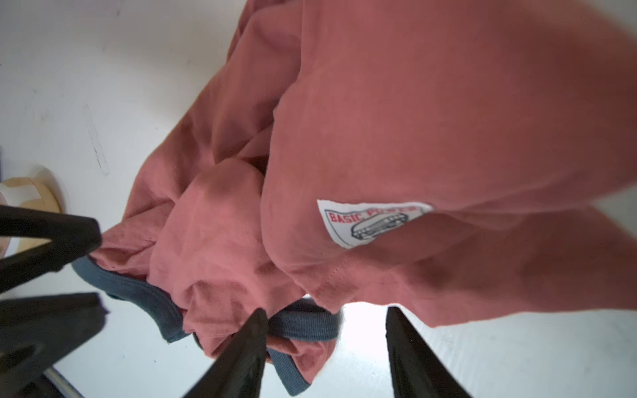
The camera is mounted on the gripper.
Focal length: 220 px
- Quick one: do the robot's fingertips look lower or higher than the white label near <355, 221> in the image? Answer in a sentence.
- In the image, the robot's fingertips appear lower than the white label near <355, 221>.
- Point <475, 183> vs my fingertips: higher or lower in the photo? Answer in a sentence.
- Point <475, 183> is higher in the photo.
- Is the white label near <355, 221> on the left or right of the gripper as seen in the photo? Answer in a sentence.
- The lateral correction needed for the white label near <355, 221> is to the right.
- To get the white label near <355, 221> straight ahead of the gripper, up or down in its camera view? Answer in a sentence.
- As shown by the wrist cam, the gripper reaches the white label near <355, 221> in aim by moving up.
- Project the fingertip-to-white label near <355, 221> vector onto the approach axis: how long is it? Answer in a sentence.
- Depth-wise, along the approach, the white label near <355, 221> lies in front of the fingers by 0.012 meters.
